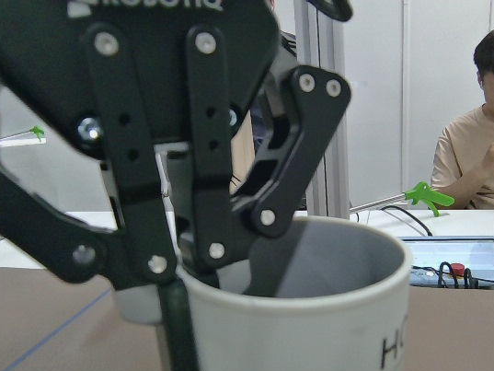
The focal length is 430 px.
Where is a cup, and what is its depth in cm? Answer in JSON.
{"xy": [300, 333], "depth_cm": 11.9}
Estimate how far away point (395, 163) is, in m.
2.48
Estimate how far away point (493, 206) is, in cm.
137.6
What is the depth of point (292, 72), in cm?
14.2
